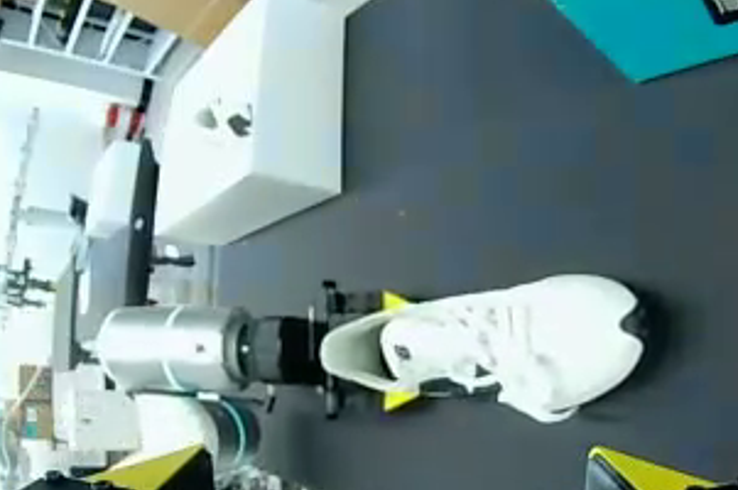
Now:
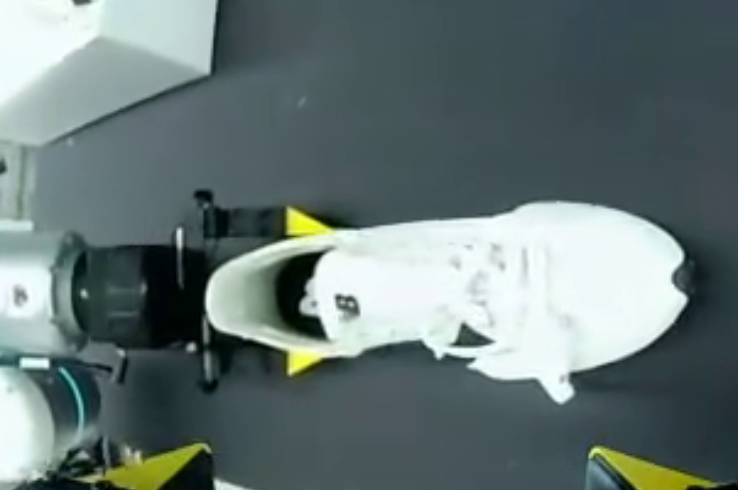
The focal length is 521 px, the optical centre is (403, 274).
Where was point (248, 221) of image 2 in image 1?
[359, 302]
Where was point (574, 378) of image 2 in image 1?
[580, 410]
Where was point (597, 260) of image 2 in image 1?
[564, 314]
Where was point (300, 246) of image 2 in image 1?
[381, 315]
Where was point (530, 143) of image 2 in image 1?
[547, 232]
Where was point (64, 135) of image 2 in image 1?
[240, 238]
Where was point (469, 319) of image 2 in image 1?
[480, 361]
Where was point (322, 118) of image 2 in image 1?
[414, 225]
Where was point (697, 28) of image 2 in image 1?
[665, 115]
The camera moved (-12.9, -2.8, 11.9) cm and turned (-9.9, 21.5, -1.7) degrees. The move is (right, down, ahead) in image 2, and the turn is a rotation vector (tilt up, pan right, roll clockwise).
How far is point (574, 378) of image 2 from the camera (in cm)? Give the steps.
Match in image 1: (580, 410)
Lens distortion: too large to triangulate
Depth ≈ 32.7 cm
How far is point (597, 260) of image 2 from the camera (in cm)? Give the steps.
Match in image 1: (564, 314)
Lens distortion: too large to triangulate
Depth ≈ 26.4 cm
